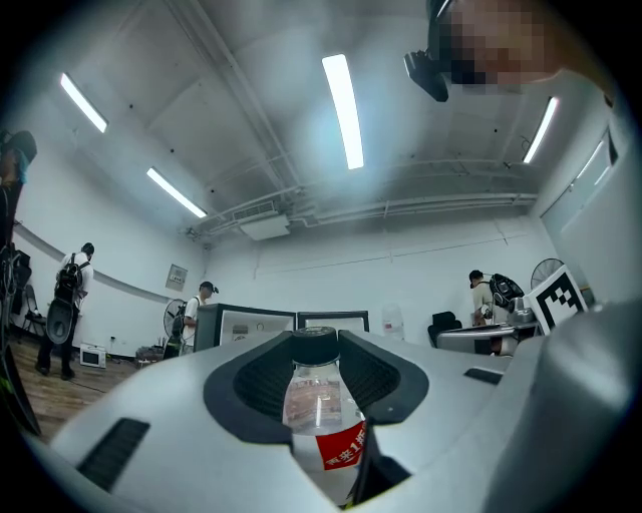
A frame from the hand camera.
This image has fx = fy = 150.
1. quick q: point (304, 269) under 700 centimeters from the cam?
Yes
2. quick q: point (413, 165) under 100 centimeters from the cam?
No
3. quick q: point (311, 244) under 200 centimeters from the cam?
No
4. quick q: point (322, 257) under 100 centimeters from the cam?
No
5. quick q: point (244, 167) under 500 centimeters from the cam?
Yes
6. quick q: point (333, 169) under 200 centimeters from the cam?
No
